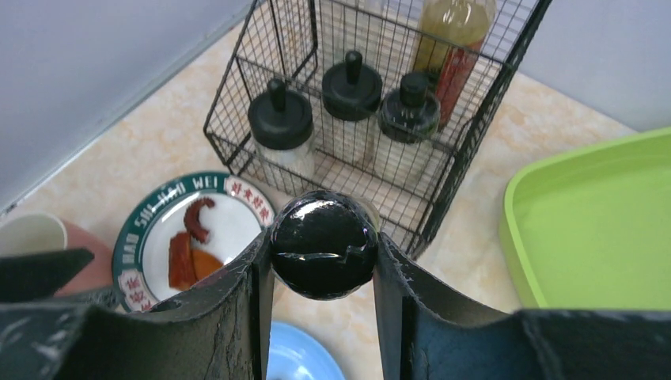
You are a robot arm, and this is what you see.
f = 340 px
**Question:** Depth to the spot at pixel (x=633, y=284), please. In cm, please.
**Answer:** 39.6

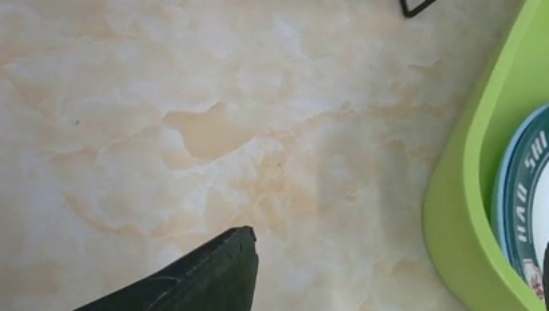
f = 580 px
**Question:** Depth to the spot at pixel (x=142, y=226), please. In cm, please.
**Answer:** 27.0

